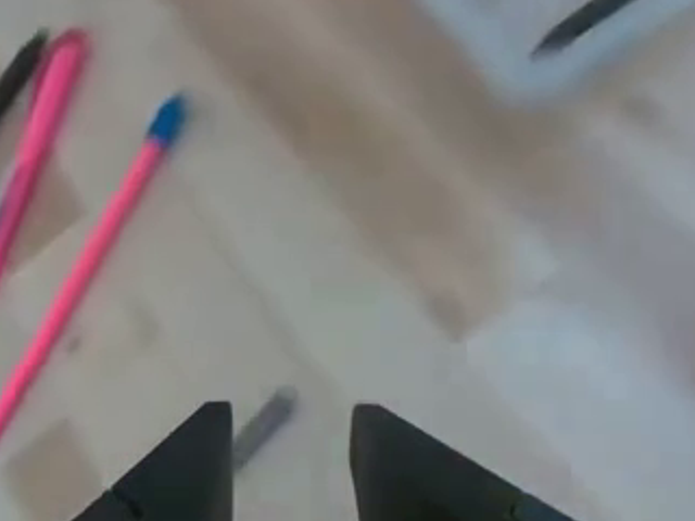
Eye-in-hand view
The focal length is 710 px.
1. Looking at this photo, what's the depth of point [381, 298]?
0.268 m.
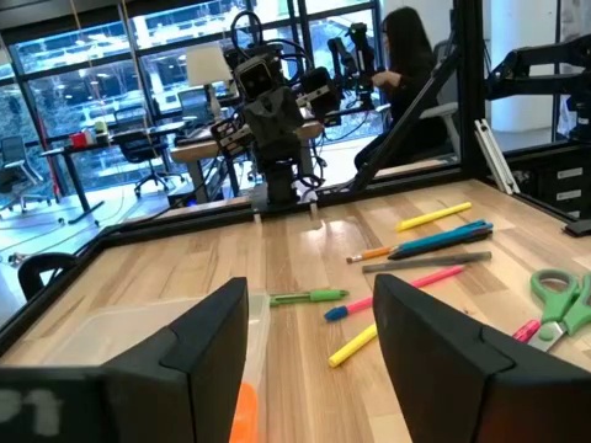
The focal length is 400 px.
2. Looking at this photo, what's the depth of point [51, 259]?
0.642 m.
